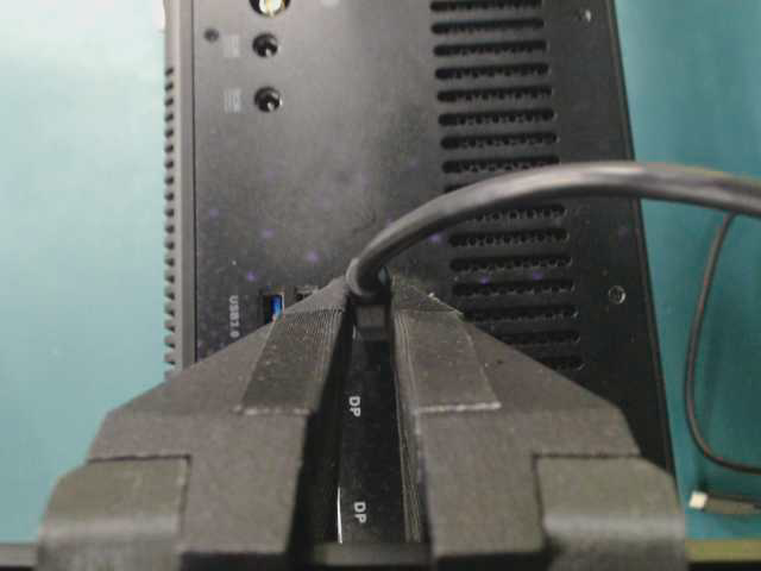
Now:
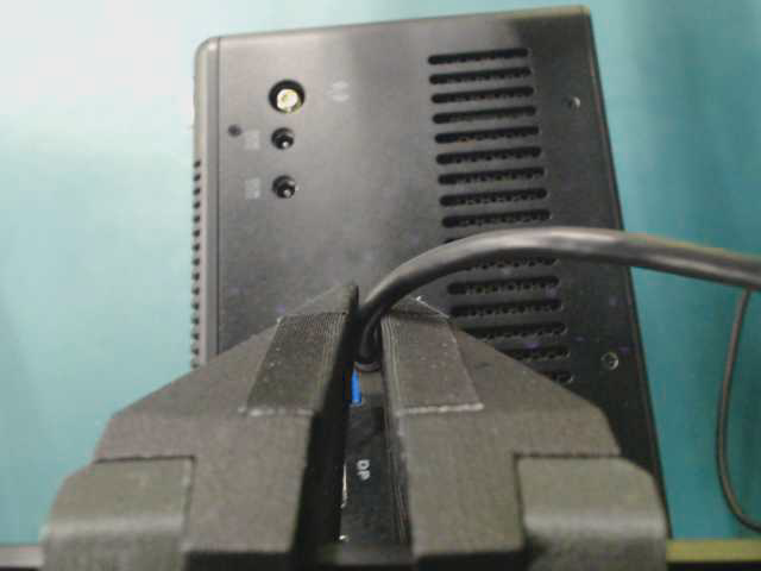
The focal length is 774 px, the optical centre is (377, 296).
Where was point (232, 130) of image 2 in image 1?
[208, 34]
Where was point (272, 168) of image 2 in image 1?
[254, 78]
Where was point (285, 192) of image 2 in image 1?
[269, 105]
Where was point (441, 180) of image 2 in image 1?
[441, 96]
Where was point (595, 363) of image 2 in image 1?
[601, 297]
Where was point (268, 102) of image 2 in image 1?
[248, 4]
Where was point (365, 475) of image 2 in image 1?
[357, 412]
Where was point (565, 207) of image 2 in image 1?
[573, 130]
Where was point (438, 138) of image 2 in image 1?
[437, 50]
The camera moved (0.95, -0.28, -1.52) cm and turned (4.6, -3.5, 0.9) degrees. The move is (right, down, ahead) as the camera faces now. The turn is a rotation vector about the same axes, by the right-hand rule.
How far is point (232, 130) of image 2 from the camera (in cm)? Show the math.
In image 1: (208, 34)
Lens distortion: small
Corrected for the turn = (208, 34) rotated by (-4.6, 3.5, -0.9) degrees = (257, 106)
Disparity in x = 257 - 232 = 25 px
Pixels from centre = 257 - 377 = -120 px
Depth = (focal length * move right - pixels from centre * move ahead) / disparity = (774 * 0.95 - (-120) * (-1.52)) / 25 = (735.3 - 182.4) / 25 = 552.9 / 25 = 22.1 cm
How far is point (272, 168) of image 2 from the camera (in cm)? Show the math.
In image 1: (254, 78)
Lens distortion: small
Corrected for the turn = (254, 78) rotated by (-4.6, 3.5, -0.9) degrees = (301, 147)
Disparity in x = 301 - 272 = 29 px
Pixels from centre = 301 - 377 = -76 px
Depth = (focal length * move right - pixels from centre * move ahead) / disparity = (774 * 0.95 - (-76) * (-1.52)) / 29 = (735.3 - 115.52) / 29 = 619.78 / 29 = 21.4 cm
